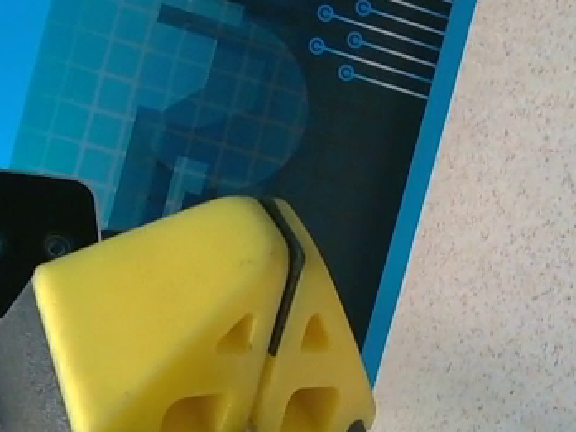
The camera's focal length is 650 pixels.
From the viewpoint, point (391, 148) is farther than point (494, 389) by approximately 28.4 centimeters.
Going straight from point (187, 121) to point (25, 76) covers 16.9 centimeters.
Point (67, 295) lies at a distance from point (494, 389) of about 41.1 centimeters.
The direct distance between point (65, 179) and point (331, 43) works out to 58.2 centimeters.
